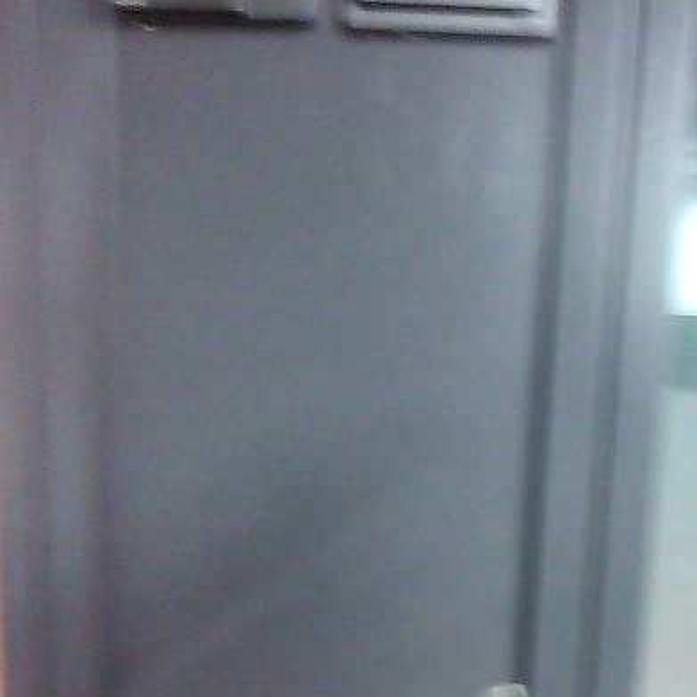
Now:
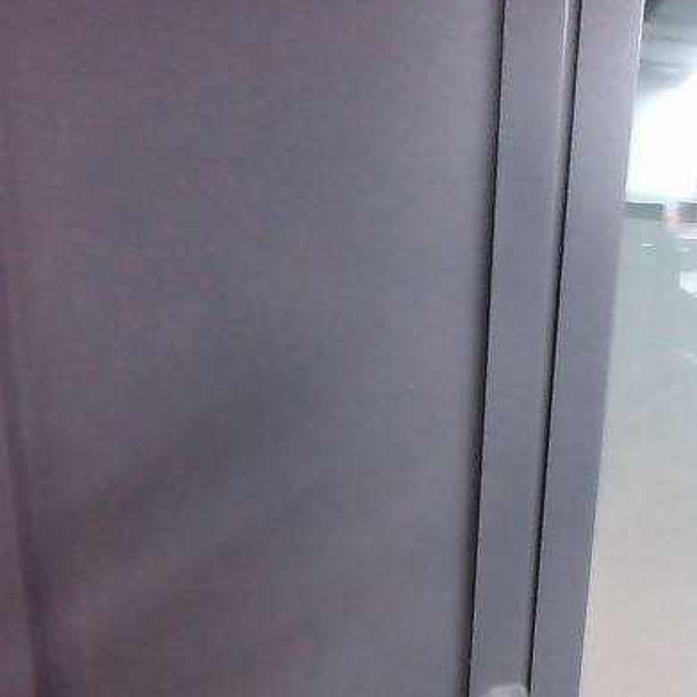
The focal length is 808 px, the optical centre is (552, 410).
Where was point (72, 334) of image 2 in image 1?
[161, 515]
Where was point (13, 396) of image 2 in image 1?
[105, 572]
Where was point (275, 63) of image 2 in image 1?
[350, 277]
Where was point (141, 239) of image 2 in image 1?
[227, 430]
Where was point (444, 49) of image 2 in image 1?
[498, 260]
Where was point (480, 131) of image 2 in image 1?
[530, 328]
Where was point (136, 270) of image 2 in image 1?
[221, 457]
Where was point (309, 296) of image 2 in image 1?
[374, 477]
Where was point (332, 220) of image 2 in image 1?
[396, 408]
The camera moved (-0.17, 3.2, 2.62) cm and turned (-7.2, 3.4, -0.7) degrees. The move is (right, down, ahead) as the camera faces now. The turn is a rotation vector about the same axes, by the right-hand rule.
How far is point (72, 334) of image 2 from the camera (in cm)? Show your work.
Same point in image 1: (161, 515)
Lens distortion: small
Corrected for the turn = (161, 515) rotated by (7.2, -3.4, 0.7) degrees = (103, 409)
Parallax in y = 409 - 334 = 75 px
Pixels from centre = 409 - 410 = -1 px
Depth = (focal length · move down - pixels from centre · move ahead) / parallax = (808 · 3.2 - (-1) · 2.62) / 75 = (2585.6 - (-2.62)) / 75 = 2588.22 / 75 = 34.5 cm
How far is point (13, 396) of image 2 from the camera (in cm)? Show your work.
Same point in image 1: (105, 572)
Lens distortion: small
Corrected for the turn = (105, 572) rotated by (7.2, -3.4, 0.7) degrees = (47, 466)
Parallax in y = 466 - 396 = 70 px
Pixels from centre = 466 - 410 = 56 px
Depth = (focal length · move down - pixels from centre · move ahead) / parallax = (808 · 3.2 - 56 · 2.62) / 70 = (2585.6 - 146.72) / 70 = 2438.88 / 70 = 34.8 cm
